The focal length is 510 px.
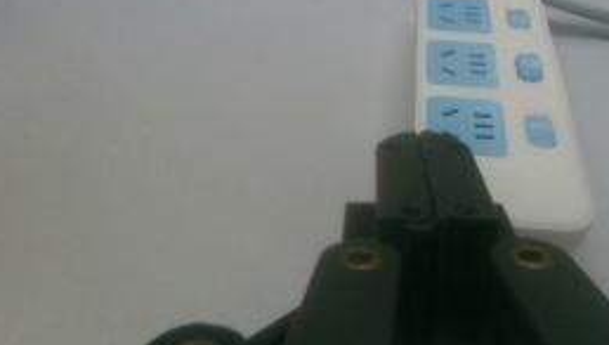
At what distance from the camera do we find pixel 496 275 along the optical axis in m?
0.067

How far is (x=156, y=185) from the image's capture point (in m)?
0.247

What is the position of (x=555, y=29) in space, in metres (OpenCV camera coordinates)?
(0.157, -0.089, 0.297)

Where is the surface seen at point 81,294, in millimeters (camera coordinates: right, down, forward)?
(-86, 47, 217)

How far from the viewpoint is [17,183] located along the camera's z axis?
255 millimetres

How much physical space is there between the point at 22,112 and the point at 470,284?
272mm

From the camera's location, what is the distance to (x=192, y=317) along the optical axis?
0.677 ft

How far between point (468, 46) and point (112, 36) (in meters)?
0.210

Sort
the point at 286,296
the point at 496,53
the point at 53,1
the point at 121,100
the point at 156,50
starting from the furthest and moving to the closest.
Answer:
1. the point at 53,1
2. the point at 156,50
3. the point at 121,100
4. the point at 496,53
5. the point at 286,296

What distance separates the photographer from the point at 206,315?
206 mm

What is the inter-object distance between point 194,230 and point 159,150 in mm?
52

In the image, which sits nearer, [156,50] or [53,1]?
[156,50]

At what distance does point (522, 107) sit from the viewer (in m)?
0.220

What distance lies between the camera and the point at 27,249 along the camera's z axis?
232 mm

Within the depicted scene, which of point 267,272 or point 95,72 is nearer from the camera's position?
point 267,272

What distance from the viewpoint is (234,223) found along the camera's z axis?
9.09 inches

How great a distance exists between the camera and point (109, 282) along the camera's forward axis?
218 millimetres

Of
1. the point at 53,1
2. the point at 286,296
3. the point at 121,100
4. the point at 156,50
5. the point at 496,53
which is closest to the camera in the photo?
the point at 286,296

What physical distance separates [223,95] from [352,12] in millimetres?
102

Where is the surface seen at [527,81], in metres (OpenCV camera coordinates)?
(0.106, -0.043, 0.230)

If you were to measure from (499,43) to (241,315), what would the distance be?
0.177m

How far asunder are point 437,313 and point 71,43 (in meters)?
0.301
